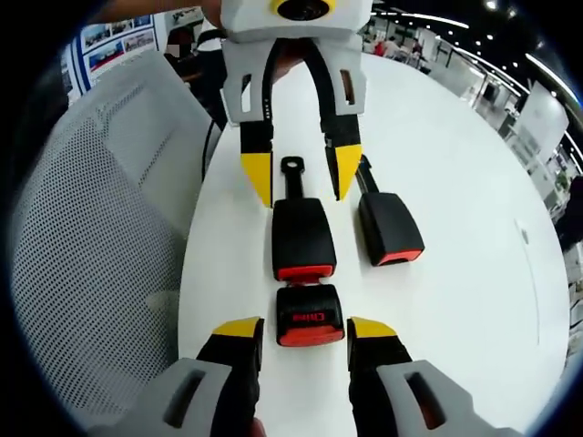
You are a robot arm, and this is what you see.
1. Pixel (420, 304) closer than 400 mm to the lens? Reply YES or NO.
YES.
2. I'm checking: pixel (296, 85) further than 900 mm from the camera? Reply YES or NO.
NO.
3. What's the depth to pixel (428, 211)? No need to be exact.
Approximately 214 mm.
